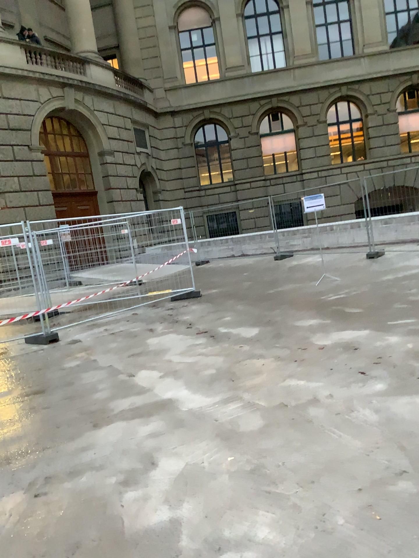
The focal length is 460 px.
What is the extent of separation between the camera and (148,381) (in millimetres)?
4590

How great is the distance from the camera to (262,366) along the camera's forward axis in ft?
14.9

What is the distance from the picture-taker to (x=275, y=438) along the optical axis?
9.83 ft

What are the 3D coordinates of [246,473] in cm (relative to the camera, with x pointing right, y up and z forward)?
(22, -114, 263)

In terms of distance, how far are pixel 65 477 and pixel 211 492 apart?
39.8 inches

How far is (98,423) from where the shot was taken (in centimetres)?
370

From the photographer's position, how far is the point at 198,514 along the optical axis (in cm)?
231

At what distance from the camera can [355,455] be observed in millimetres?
2625

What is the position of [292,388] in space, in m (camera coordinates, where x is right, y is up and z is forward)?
(0.69, -0.95, 3.83)

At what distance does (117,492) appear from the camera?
261 cm

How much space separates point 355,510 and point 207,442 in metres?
1.16

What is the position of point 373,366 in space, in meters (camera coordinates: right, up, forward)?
(1.42, -0.81, 4.00)

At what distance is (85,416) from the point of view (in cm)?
389

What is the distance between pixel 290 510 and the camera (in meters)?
2.22
